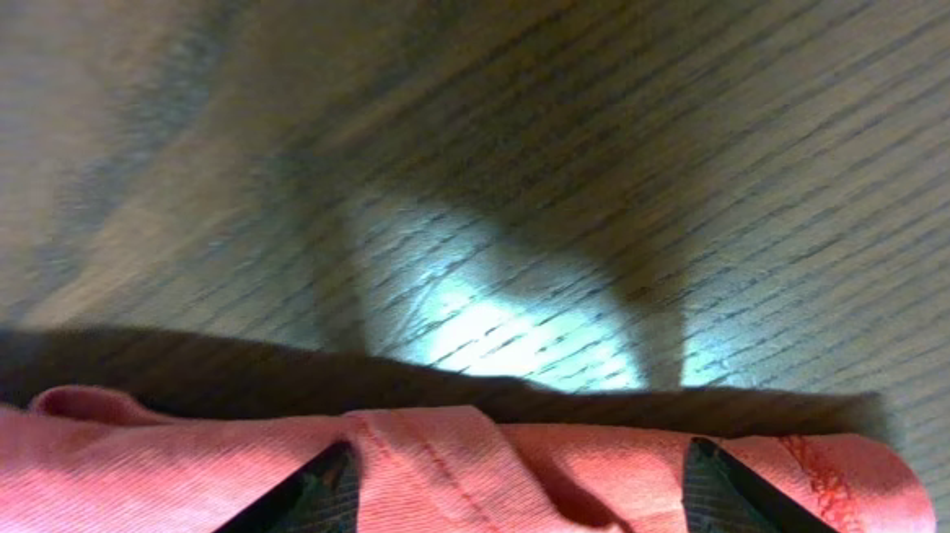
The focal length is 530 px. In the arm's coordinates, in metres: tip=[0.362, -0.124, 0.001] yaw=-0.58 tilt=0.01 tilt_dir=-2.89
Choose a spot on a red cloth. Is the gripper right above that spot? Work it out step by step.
Red cloth: at (527, 504)
Spot straight below the gripper: (515, 485)
Gap right in the picture: about 0.002 m
Gap up in the picture: about -0.003 m
Picture right, in the arm's axes = (cos(yaw), sin(yaw)) = (cos(-0.58), sin(-0.58)) = (0.836, -0.548)
Picture up, in the arm's axes = (-sin(yaw), cos(yaw)) = (0.548, 0.836)
Move = gap right * picture right + gap up * picture up = 0.002 * (0.836, -0.548) + (-0.003) * (0.548, 0.836) = (0.000, -0.004) m
Goal = tip + move = (0.362, -0.124) + (0.000, -0.004) = (0.362, -0.128) m
Length of the move = sqrt(0.000^2 + (-0.004)^2) = 0.004 m
Lined up (within 0.02 m)? 0.004 < 0.02, so yes
